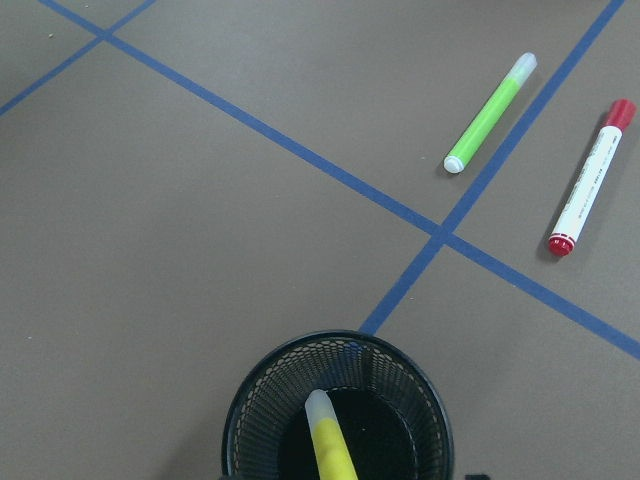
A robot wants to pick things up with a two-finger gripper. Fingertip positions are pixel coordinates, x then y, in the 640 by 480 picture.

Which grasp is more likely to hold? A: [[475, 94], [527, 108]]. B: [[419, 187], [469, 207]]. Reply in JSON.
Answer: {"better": "A", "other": "misses"}

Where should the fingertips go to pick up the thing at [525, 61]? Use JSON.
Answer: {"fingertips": [[470, 105], [513, 123]]}

